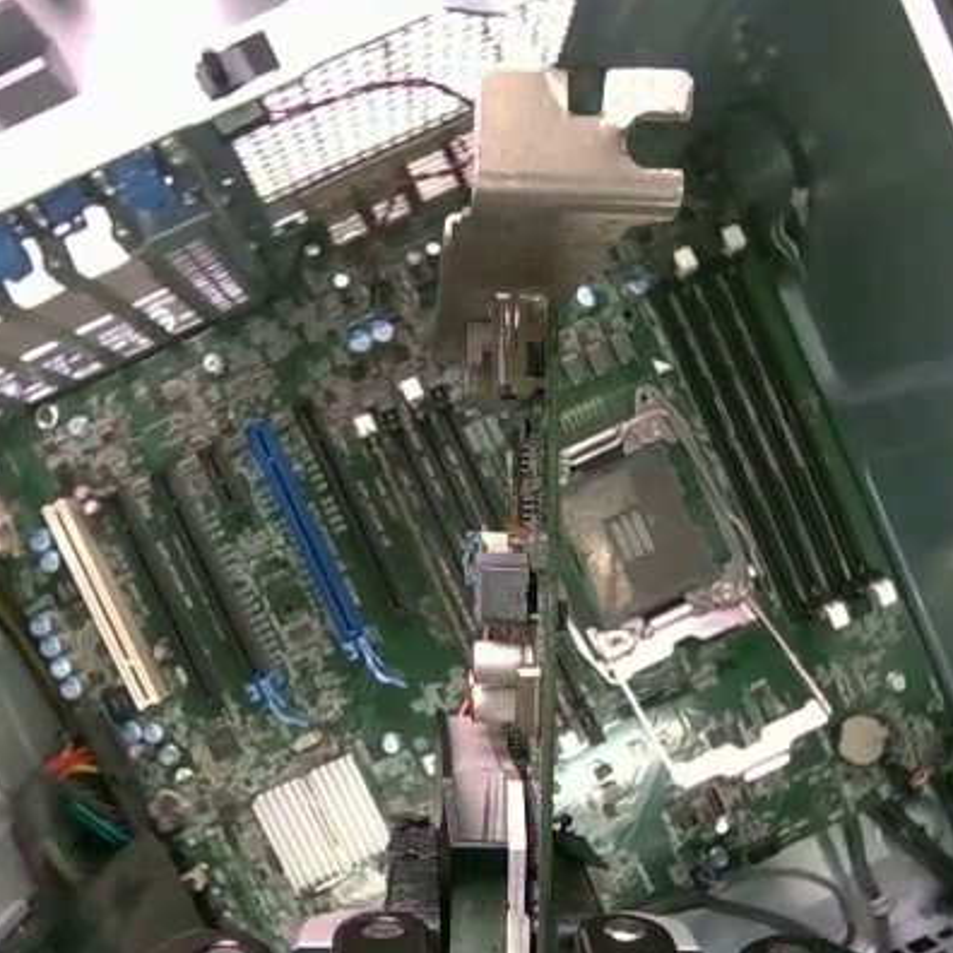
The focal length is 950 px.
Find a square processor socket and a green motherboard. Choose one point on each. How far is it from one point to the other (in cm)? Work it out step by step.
Square processor socket: at (643, 552), depth ≈ 37.5 cm
Green motherboard: at (285, 480), depth ≈ 36.3 cm
Difference in the image plane ≈ 14.2 cm
Depth difference = 37.5 - 36.3 = 1.2 cm
Distance = √(difference in the image plane² + depth difference²) = √(14.2² + 1.2²) = 14.3 cm
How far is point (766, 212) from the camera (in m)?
0.35
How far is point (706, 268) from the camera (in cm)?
36.3
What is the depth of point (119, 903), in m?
0.31
